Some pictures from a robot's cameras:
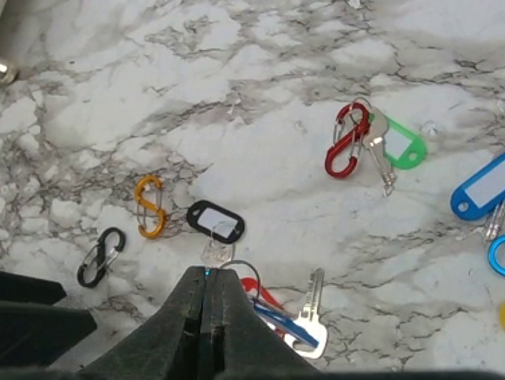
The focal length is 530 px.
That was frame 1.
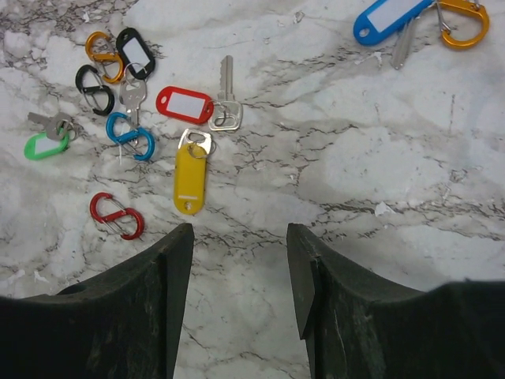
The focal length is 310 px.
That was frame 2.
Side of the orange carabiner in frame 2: left.
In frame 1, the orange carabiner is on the left.
